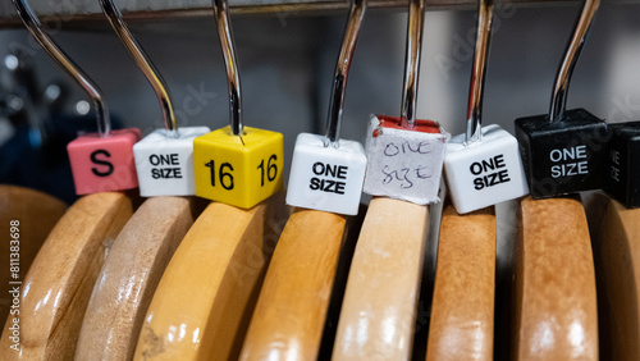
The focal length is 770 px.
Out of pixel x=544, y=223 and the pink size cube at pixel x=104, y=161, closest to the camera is pixel x=544, y=223.
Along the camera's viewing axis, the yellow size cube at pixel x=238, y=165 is 16 centimetres out.
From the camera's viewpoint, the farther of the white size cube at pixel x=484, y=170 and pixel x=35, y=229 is pixel x=35, y=229.
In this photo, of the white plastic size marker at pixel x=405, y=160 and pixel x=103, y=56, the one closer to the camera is the white plastic size marker at pixel x=405, y=160.
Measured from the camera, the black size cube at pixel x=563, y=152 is 15 centimetres away.
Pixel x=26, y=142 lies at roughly 23 centimetres from the camera.
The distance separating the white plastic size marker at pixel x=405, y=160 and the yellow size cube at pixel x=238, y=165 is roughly 3 centimetres.
